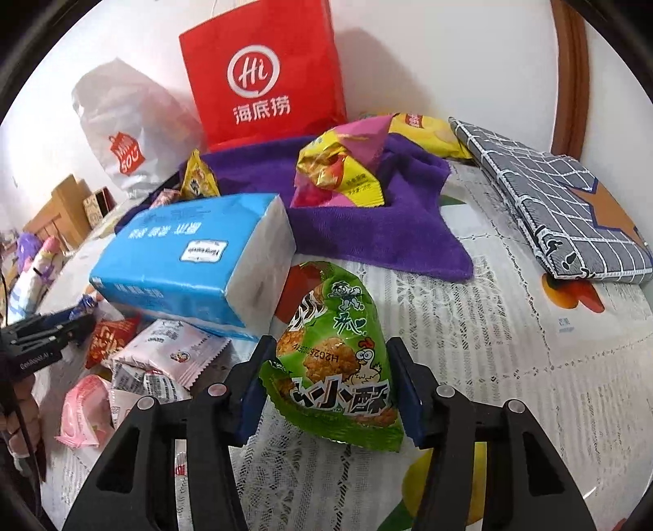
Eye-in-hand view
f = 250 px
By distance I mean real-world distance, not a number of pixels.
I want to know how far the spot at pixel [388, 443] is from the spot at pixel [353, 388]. approx. 3.6 centimetres
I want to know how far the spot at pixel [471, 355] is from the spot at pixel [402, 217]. approx. 9.8 centimetres
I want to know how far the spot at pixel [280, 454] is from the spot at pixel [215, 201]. approx. 15.6 centimetres
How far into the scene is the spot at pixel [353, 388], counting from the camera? approx. 8.7 centimetres
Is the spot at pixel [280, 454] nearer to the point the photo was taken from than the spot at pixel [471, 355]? yes
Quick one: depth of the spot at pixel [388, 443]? approx. 9.1 centimetres
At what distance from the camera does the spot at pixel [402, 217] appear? approx. 16.0 centimetres
